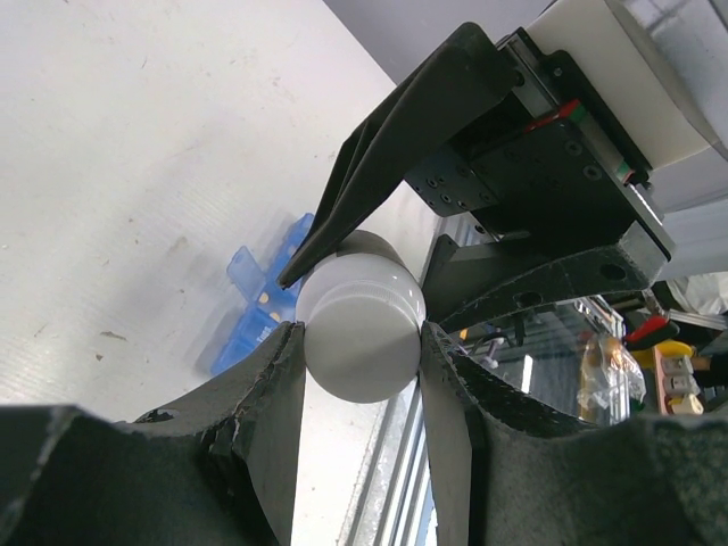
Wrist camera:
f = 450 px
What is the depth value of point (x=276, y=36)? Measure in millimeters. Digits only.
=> 484
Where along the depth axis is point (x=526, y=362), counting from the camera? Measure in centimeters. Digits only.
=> 63.3
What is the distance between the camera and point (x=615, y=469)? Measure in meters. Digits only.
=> 0.034
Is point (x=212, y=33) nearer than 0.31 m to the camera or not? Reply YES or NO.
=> NO.
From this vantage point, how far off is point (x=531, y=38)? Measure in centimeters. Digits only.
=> 13.0
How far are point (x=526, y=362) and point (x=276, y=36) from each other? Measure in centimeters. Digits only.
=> 52.5
